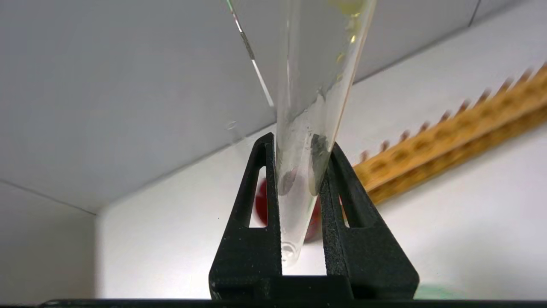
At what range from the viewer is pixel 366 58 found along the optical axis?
19.00 inches

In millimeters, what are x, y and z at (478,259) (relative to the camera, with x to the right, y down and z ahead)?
(255, 132, 335)

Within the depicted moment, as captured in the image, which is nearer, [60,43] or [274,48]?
[60,43]

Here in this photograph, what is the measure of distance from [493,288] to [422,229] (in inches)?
3.67

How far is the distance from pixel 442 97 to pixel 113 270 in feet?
2.056

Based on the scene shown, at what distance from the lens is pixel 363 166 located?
0.340m

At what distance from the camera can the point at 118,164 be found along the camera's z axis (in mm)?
471

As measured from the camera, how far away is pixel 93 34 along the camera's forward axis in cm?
30.5

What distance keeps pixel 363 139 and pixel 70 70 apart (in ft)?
1.375

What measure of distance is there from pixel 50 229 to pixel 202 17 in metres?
0.514

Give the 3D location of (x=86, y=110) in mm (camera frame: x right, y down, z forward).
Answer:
(-251, -57, 372)

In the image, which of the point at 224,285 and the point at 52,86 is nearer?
the point at 224,285

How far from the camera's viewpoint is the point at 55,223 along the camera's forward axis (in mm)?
530

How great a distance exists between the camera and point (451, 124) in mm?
333

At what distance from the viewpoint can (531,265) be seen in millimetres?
319

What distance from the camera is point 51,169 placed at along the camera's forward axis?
16.88 inches

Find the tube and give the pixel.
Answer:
(307, 141)

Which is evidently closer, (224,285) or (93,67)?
(224,285)
